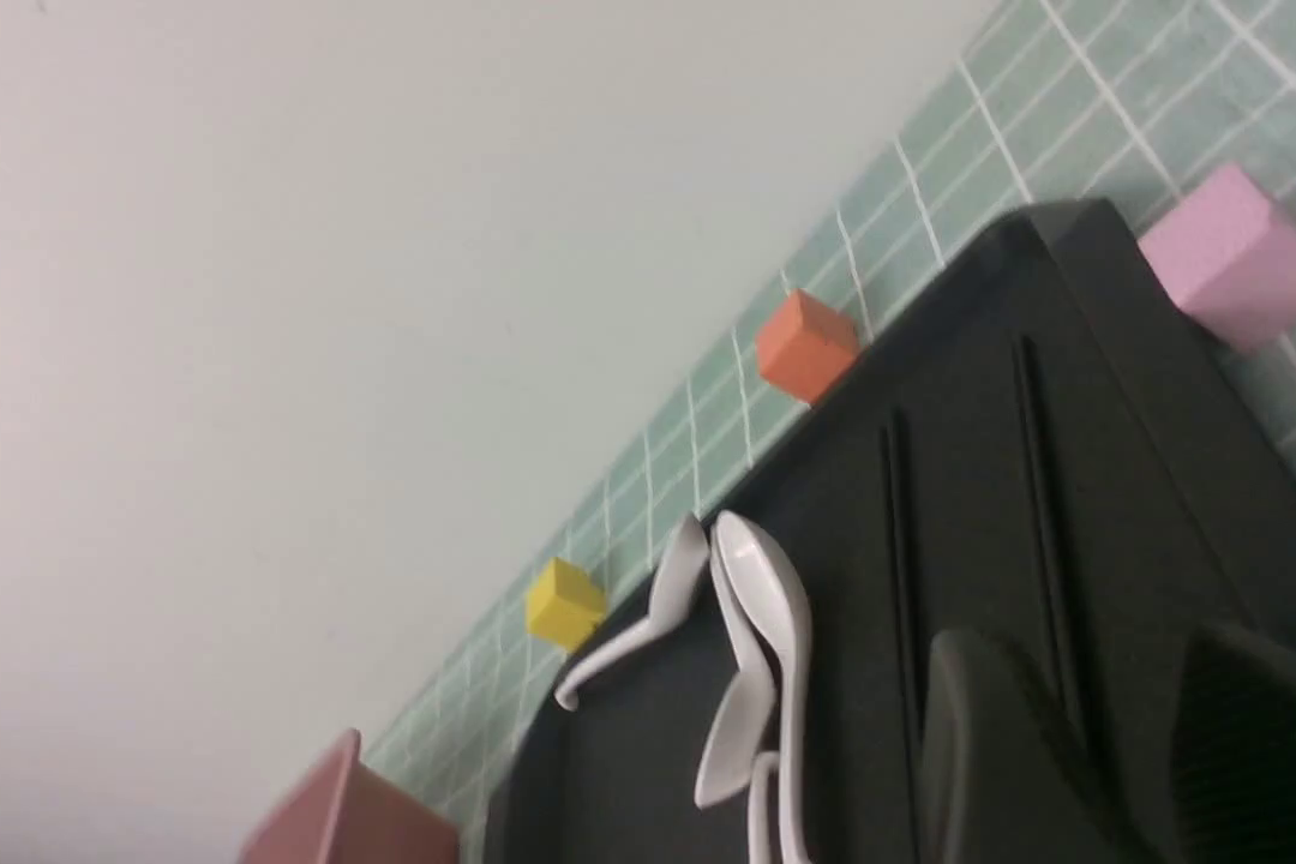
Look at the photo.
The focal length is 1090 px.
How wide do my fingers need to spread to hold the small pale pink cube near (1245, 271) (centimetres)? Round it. Around 5 centimetres, I'd say.
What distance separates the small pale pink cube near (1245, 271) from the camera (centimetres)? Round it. Depth: 30 centimetres.
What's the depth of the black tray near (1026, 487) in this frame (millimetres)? Maybe 366 millimetres.
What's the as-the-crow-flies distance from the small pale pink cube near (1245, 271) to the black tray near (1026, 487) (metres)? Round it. Around 0.10 metres, point to point.
